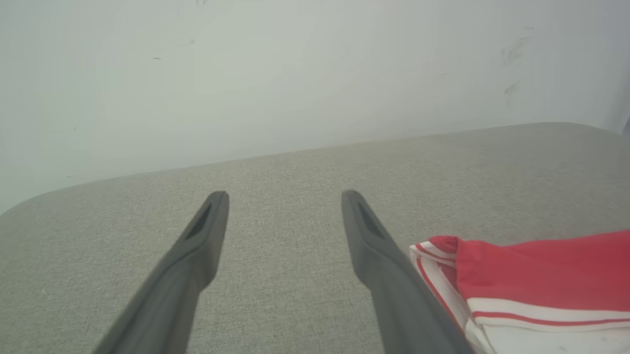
(1) Check whether the spot at pixel (57, 9) lies at a greater depth than the spot at pixel (302, 340). True or false?
Solution: true
(2) Is the spot at pixel (471, 291) in front of the spot at pixel (166, 138), as seen from the camera? True or false?
Solution: true
(3) How far is it from the spot at pixel (57, 9) over to the spot at pixel (166, 138), in meters?
Solution: 0.304 m
(4) how far is the spot at pixel (302, 340) from the spot at pixel (471, 291) in real life
Use meters.
Solution: 0.133 m
(5) Depth check: is the spot at pixel (311, 58) in front of the spot at pixel (128, 231) from the camera's point of view? True or false?
Solution: false
(6) Where along the depth axis is the spot at pixel (216, 19), counting from the camera, in meters?
Solution: 0.545 m
(7) What is the true 3D distance from the spot at pixel (311, 58) to the spot at pixel (128, 231), in meters?
Solution: 0.492 m
